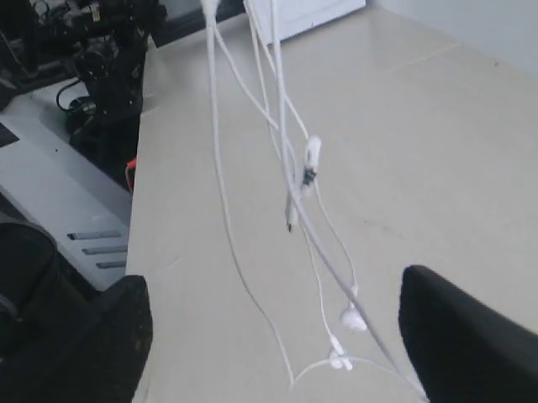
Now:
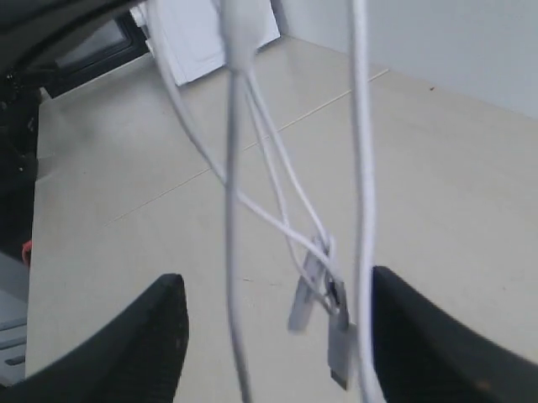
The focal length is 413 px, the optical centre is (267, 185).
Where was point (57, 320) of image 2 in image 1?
[155, 212]
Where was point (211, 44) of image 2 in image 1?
[299, 9]
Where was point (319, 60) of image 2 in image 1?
[397, 30]
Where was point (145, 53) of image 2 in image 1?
[241, 13]
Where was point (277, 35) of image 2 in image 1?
[363, 4]
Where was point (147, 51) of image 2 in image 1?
[243, 11]
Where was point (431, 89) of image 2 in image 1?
[496, 64]
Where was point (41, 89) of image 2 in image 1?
[149, 38]
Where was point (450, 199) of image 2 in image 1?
[485, 156]
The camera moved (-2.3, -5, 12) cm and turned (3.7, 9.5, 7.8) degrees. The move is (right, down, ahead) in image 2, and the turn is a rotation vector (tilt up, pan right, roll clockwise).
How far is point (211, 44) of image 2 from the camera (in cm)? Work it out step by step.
In image 1: (299, 9)
Lens distortion: small
With the camera's turn undone = (299, 9) rotated by (-3.7, -9.5, -7.8) degrees = (209, 41)
Parallax in y = 41 - 44 = -3 px, too small to triangulate
Depth ≈ 102.7 cm
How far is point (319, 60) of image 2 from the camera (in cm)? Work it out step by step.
In image 1: (397, 30)
Lens distortion: small
With the camera's turn undone = (397, 30) rotated by (-3.7, -9.5, -7.8) degrees = (304, 54)
Parallax in x = 304 - 319 = -15 px
Pixels from centre = 304 - 267 = 37 px
Depth = (focal length × move right - pixels from centre × move ahead) / parallax = (413 × (-2.3) - 37 × 12) / (-15) = (-949.9 - 444) / (-15) = -1393.9 / (-15) = 92.9 cm
